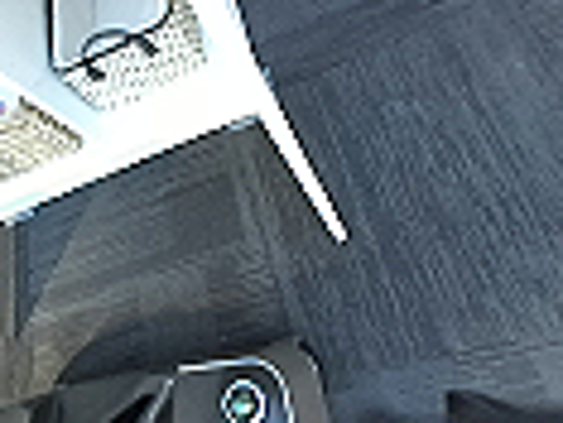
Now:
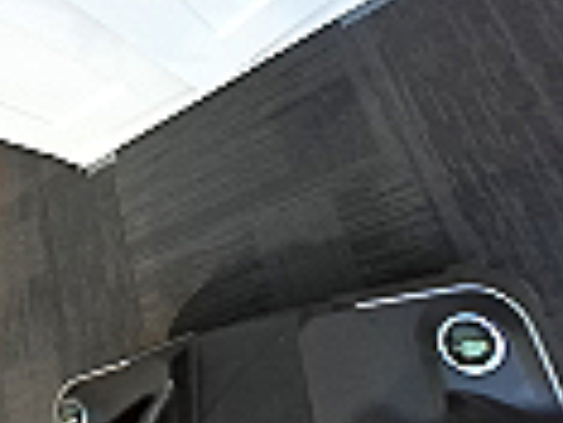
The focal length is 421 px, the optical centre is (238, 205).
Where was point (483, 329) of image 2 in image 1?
[252, 393]
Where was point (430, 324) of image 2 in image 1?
[219, 388]
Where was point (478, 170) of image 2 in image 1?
[312, 264]
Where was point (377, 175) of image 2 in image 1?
[240, 258]
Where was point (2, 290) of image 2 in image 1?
out of view
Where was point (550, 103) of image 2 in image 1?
[365, 217]
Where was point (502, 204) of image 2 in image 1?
[326, 292]
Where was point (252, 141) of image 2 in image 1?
[148, 217]
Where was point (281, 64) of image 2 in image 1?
[179, 156]
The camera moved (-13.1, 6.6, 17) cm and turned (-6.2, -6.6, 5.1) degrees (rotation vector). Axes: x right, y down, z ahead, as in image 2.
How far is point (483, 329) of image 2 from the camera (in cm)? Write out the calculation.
Match in image 1: (252, 393)
Lens distortion: small
With the camera's turn undone = (252, 393) rotated by (6.2, 6.6, -5.1) degrees = (314, 339)
Disparity in x = 314 - 483 = -169 px
Pixels from centre = 314 - 238 = 76 px
Depth = (focal length · move right - pixels from centre · move ahead) / disparity = (421 · (-13.1) - 76 · 17) / (-169) = (-5515.1 - 1292) / (-169) = -6807.1 / (-169) = 40.3 cm
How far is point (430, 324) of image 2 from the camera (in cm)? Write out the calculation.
Match in image 1: (219, 388)
Lens distortion: small
With the camera's turn undone = (219, 388) rotated by (6.2, 6.6, -5.1) degrees = (281, 335)
Disparity in x = 281 - 430 = -149 px
Pixels from centre = 281 - 238 = 43 px
Depth = (focal length · move right - pixels from centre · move ahead) / disparity = (421 · (-13.1) - 43 · 17) / (-149) = (-5515.1 - 731) / (-149) = -6246.1 / (-149) = 41.9 cm
